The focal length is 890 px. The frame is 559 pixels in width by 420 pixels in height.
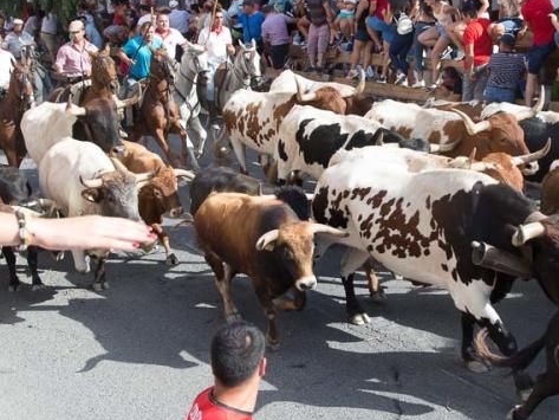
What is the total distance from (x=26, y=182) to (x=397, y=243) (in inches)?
160

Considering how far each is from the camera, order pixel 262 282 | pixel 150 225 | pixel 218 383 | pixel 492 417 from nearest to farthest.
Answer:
pixel 218 383
pixel 492 417
pixel 262 282
pixel 150 225

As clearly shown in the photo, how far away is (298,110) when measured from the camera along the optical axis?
9.73 metres

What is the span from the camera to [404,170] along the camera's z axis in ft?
23.8

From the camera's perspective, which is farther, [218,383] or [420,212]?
[420,212]

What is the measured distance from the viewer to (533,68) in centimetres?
1021

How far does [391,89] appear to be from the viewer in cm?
1236

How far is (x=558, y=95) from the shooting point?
10.4 m

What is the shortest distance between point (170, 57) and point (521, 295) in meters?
6.57

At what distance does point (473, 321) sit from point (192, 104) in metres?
7.02

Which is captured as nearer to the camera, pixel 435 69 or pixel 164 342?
pixel 164 342

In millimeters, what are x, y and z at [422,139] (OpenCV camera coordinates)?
(1471, -728, 9046)

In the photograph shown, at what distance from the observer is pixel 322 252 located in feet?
23.7

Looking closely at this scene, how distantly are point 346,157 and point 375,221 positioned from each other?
3.31ft

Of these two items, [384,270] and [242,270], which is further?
[384,270]

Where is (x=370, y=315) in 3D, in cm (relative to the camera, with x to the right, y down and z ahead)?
(76, 87, 742)

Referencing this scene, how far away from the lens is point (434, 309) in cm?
749

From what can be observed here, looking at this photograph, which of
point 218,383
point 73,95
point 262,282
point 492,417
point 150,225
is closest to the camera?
point 218,383

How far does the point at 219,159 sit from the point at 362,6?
3746 millimetres

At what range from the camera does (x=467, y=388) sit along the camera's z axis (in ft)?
19.8

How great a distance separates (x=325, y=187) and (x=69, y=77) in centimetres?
657

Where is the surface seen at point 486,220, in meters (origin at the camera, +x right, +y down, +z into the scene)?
(1.44, 0.08, 6.10)

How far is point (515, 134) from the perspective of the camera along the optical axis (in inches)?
332
